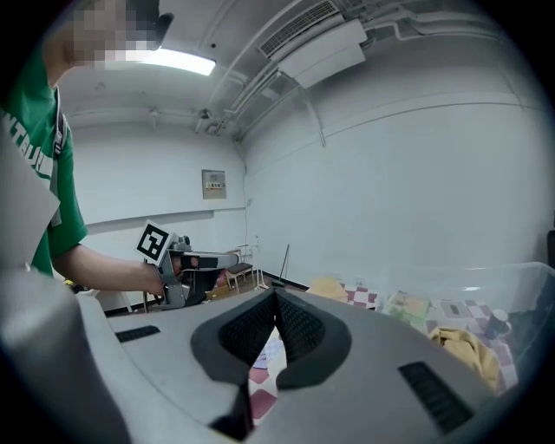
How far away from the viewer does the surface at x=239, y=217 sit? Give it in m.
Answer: 2.605
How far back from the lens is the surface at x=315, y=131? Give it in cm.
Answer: 144.6
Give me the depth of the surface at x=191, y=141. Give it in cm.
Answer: 191.1
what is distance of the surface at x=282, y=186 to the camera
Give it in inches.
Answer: 77.5
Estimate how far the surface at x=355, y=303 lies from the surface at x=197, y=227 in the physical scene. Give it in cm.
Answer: 239.8
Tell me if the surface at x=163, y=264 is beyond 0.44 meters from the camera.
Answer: no
